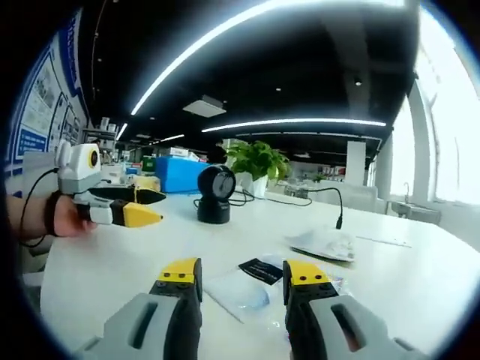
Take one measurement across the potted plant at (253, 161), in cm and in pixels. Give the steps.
Physical size ≈ 26.6 cm
Edge pixels: (236, 144), (271, 178)
Size in the image = √((271 − 236)² + (178 − 144)²) = 49 px
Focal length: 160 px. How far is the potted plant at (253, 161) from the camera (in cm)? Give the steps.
Depth = focal length × physical size / size in the image = 160 × 26.6 / 49 = 86.9 cm
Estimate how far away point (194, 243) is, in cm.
24.9
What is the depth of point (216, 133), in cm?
525.9
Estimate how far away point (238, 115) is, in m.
4.313
